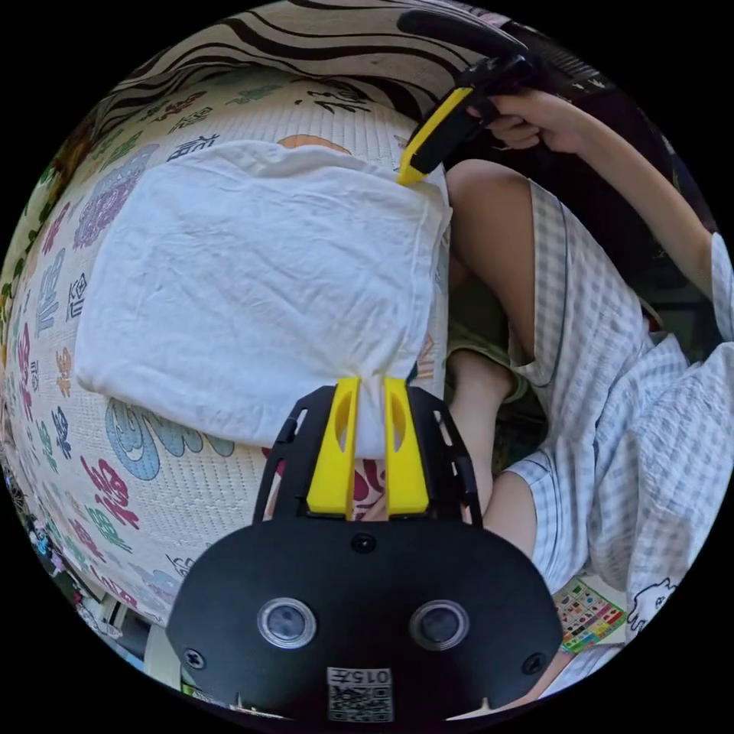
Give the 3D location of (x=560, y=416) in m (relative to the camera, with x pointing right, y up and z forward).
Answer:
(0.320, -0.071, 0.276)

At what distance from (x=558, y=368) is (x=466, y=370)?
0.175 m

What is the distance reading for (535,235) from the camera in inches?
8.10

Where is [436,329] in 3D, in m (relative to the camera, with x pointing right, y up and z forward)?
(0.083, 0.057, 0.265)

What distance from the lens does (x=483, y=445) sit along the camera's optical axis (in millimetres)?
304

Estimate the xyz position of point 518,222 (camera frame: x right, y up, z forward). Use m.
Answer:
(0.202, 0.210, 0.210)

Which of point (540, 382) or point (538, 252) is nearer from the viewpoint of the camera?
point (538, 252)

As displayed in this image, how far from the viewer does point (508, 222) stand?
218 mm

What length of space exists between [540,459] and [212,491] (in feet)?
1.638

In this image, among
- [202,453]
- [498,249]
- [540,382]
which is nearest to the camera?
[202,453]

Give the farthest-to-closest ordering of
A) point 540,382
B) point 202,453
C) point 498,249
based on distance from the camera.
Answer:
point 540,382 → point 498,249 → point 202,453

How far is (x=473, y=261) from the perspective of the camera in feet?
0.993

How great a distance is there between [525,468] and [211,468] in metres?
0.455

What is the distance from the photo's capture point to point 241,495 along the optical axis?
21.5cm

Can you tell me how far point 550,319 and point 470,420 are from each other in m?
0.207

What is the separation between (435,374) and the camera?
0.280m

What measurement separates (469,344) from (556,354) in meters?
0.180

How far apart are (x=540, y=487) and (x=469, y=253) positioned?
38.0 centimetres

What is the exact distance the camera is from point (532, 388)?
0.367 meters

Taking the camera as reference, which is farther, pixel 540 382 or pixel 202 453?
pixel 540 382

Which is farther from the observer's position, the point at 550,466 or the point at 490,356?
the point at 490,356

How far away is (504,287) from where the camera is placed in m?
0.290

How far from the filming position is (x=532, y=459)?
0.966ft
